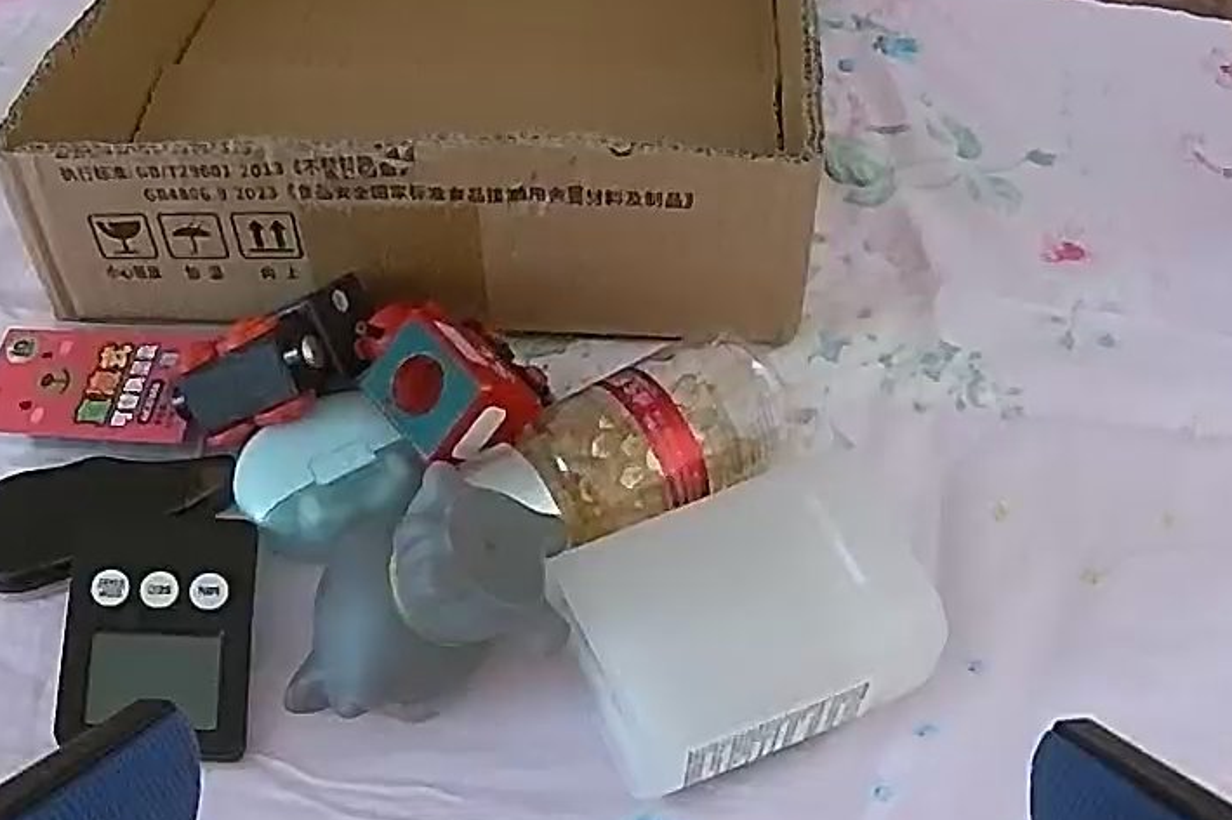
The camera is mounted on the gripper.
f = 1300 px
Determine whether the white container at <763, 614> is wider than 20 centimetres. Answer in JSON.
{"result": false}
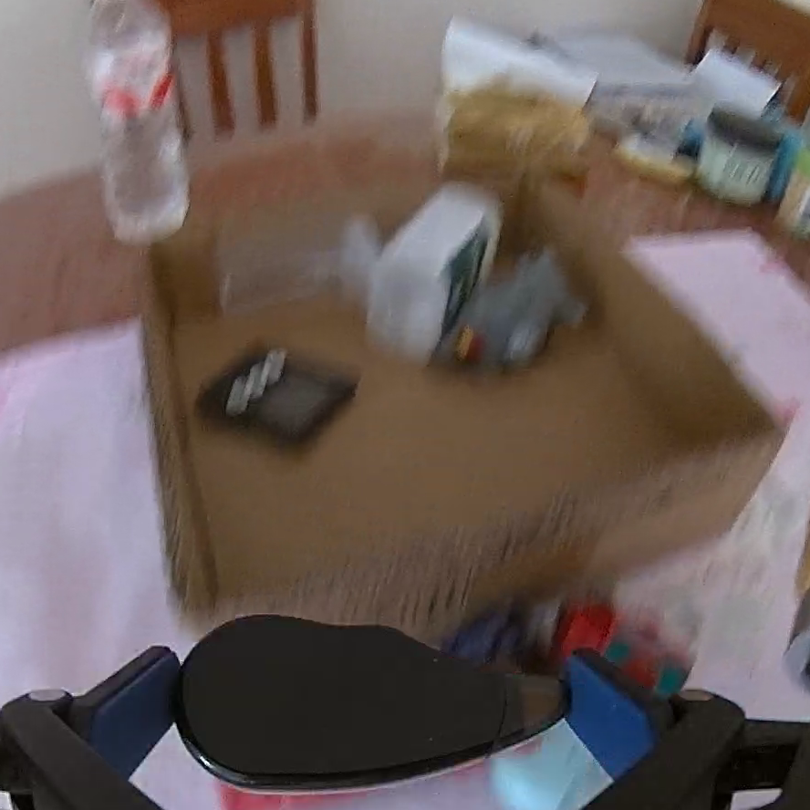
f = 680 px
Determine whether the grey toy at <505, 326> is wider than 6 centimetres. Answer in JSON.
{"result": false}
